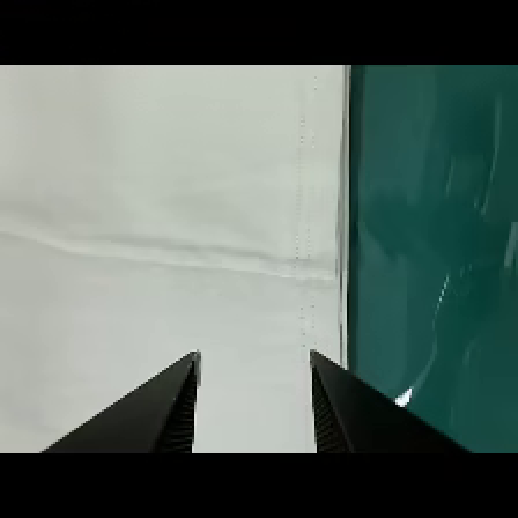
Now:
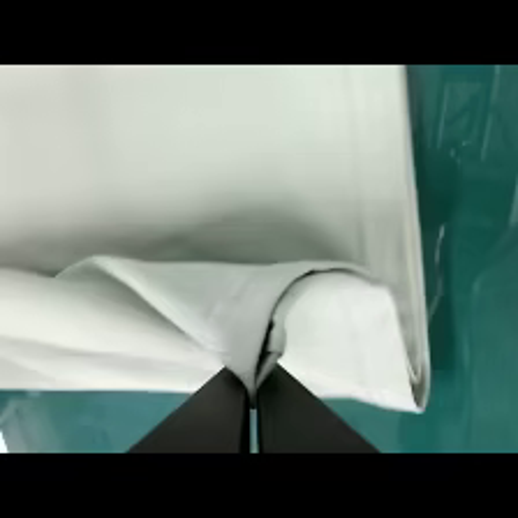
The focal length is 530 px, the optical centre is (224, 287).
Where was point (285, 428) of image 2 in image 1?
on the gripper
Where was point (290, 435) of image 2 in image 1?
on the gripper
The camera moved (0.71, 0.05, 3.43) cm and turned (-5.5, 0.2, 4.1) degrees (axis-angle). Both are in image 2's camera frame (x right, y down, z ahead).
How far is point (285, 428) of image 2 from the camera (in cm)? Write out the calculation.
In image 1: it moves with the camera, so can't triangulate
Depth by eye ~ 11.9 cm
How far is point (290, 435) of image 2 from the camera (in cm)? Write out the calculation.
In image 1: it moves with the camera, so can't triangulate
Depth by eye ~ 11.5 cm
